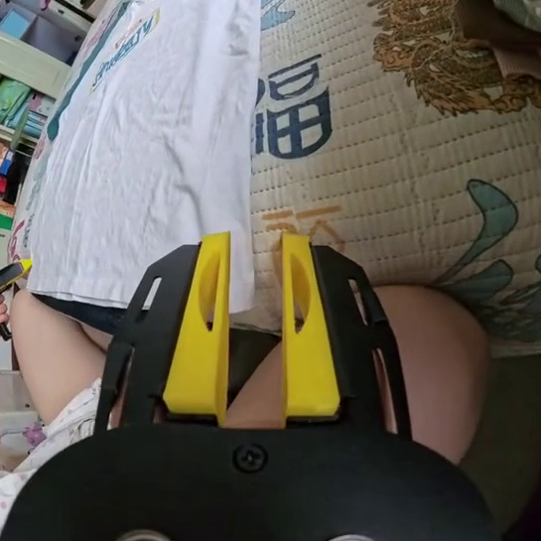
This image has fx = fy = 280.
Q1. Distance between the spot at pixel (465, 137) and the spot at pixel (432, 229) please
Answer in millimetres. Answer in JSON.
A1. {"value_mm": 61}

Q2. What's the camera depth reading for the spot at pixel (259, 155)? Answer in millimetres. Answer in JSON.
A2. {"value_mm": 206}

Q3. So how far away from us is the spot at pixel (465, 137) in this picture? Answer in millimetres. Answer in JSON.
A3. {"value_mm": 134}

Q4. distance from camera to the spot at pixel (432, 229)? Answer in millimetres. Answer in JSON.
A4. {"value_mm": 154}

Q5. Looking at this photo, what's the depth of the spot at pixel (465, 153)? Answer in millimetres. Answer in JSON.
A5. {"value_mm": 135}

